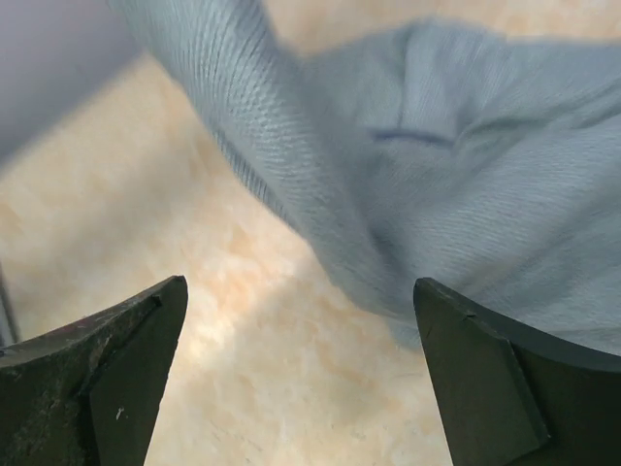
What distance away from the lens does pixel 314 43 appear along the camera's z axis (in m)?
0.44

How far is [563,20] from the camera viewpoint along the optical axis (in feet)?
1.20

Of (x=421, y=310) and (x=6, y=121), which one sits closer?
(x=421, y=310)

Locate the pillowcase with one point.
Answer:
[466,175]

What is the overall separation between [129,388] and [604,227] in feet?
0.93

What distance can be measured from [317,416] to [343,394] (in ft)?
0.09

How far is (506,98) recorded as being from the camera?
32.2cm

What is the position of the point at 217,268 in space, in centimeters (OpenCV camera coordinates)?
(-8.7, 3.0, 35.7)

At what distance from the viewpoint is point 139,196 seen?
41.7 cm

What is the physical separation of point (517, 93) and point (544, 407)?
0.32m

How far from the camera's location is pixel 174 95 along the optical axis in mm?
466

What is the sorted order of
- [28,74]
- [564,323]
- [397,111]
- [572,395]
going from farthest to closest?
1. [28,74]
2. [397,111]
3. [564,323]
4. [572,395]

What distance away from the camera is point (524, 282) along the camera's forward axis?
0.823ft

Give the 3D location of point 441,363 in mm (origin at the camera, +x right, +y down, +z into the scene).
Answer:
(43, 42, 123)

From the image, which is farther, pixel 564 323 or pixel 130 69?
pixel 130 69

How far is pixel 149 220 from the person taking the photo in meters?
0.40

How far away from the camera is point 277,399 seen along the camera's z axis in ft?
0.98

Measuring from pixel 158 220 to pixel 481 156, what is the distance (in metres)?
0.32
